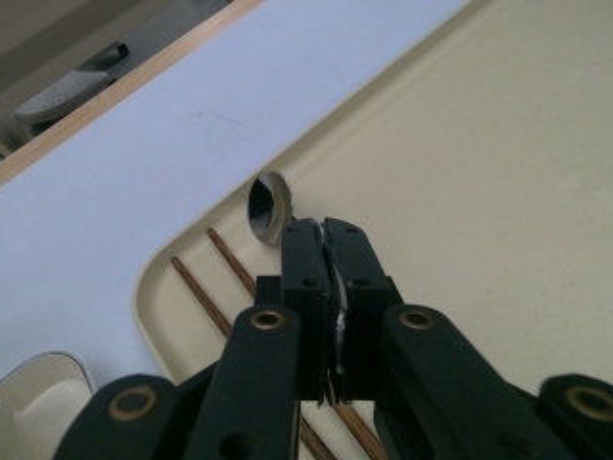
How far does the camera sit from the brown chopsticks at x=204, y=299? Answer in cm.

20.2 cm

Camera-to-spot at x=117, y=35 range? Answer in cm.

126.7 cm

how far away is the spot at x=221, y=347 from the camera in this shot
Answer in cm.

18.9 cm

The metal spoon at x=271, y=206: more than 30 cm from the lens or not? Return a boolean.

false

